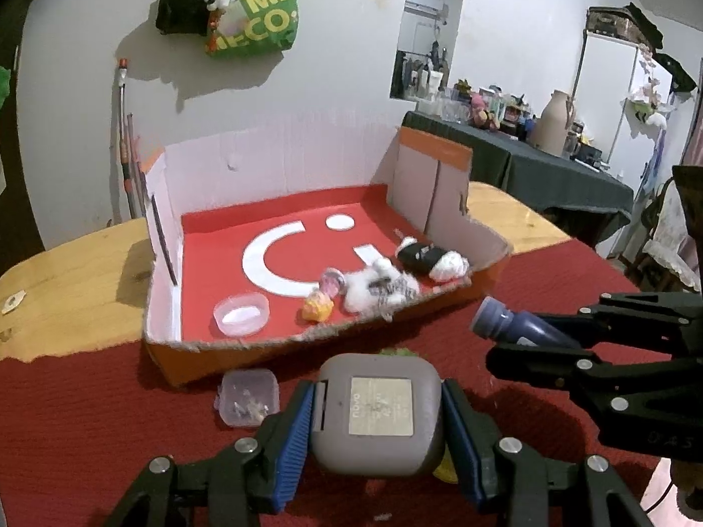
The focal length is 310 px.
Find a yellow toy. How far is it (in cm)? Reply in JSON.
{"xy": [318, 307], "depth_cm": 20.9}
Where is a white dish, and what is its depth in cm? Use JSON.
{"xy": [241, 312], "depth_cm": 21.4}
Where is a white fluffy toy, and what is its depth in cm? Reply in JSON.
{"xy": [379, 289], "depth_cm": 23.3}
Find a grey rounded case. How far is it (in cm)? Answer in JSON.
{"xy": [376, 414], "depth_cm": 10.3}
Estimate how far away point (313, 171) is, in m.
0.329
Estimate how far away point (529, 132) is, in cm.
119.4
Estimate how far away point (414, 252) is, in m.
0.268
